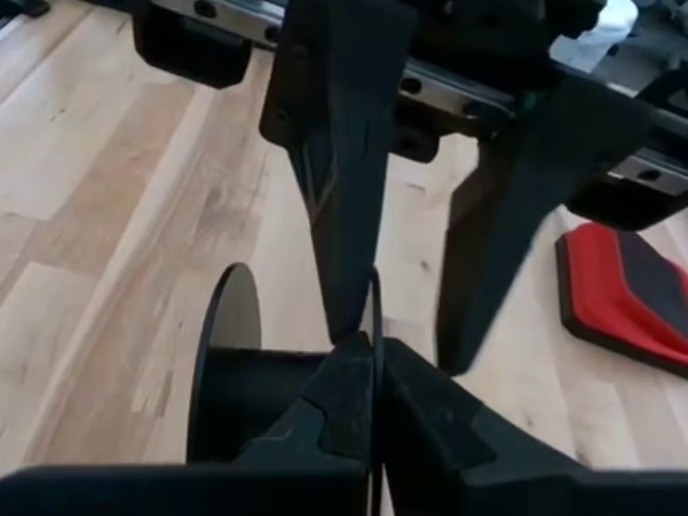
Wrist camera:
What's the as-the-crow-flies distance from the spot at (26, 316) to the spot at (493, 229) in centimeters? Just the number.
27.1
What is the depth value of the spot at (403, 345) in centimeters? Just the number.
9.9
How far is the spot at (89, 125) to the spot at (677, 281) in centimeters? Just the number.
49.5
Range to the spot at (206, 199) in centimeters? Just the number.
38.6
